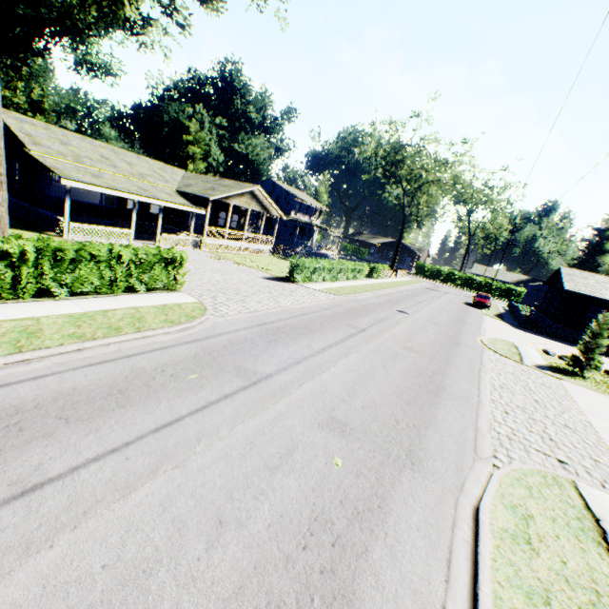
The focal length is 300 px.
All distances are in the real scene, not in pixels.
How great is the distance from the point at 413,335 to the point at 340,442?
11191mm

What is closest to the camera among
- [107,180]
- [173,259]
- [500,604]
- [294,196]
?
[500,604]

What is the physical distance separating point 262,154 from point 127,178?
120 feet

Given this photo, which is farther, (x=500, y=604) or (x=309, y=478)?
(x=309, y=478)

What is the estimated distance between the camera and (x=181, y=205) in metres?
23.4

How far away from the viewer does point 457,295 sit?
45000 mm

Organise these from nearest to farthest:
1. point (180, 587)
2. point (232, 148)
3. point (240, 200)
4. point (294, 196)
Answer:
point (180, 587) → point (240, 200) → point (294, 196) → point (232, 148)

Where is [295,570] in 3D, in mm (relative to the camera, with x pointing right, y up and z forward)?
(-113, -3330, 3812)

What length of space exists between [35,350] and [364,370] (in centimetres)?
878

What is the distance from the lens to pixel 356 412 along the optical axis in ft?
25.0

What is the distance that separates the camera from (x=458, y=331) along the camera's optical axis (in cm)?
2017

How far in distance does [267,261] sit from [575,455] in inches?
1032

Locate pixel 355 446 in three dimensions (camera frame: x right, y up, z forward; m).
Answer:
(1.07, -2.98, 6.38)

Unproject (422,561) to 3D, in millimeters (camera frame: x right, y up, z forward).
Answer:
(1687, -3665, 4336)

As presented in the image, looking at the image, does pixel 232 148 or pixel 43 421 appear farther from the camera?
pixel 232 148

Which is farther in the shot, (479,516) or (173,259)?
(173,259)

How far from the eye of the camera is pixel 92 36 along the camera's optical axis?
43.7ft

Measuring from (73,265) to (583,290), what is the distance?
124 ft

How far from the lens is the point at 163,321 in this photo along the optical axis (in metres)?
9.88

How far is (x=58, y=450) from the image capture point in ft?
15.1

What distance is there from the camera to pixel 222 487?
467 cm

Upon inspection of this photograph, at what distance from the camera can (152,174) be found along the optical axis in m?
26.7

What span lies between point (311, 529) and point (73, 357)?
6.34m
